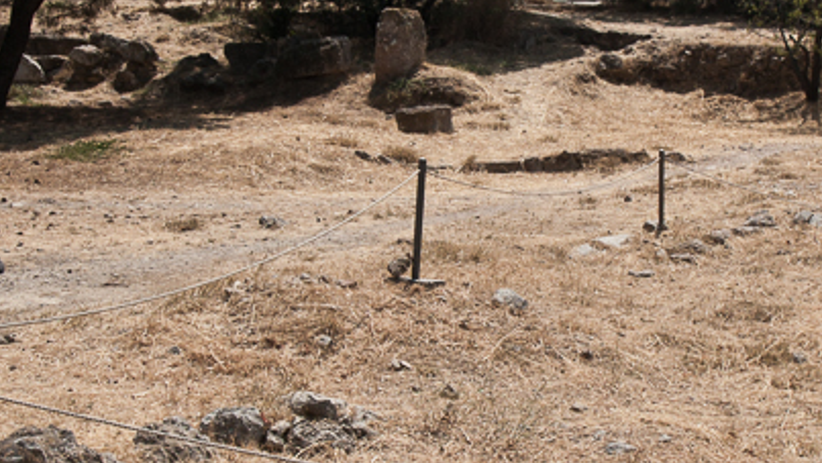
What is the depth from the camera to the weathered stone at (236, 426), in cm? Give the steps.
Edges: (199, 428), (265, 425)
Real size across the view ≈ 33.5 cm
Apparent size = √((265 − 199)² + (428 − 425)²) = 66 px
Focal length ≈ 1310 px
Distance from the camera = focal length × real size / apparent size = 1310 × 33.5 / 66 = 664.9 cm
